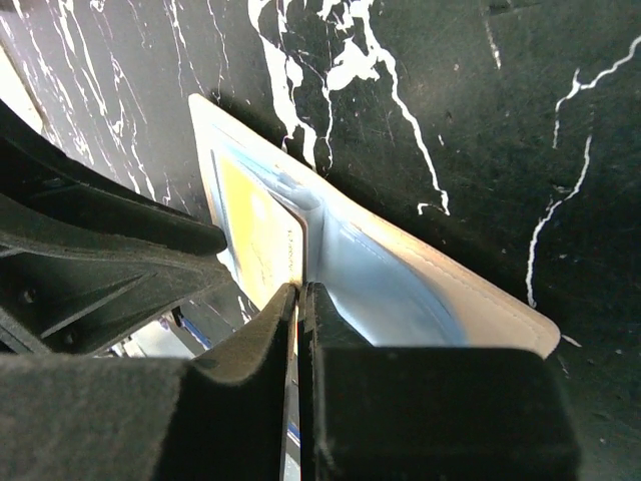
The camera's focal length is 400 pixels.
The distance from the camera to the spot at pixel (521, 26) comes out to 73 millimeters.
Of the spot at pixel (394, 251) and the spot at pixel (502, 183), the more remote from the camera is the spot at pixel (394, 251).
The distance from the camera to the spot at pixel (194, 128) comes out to 175 millimeters.
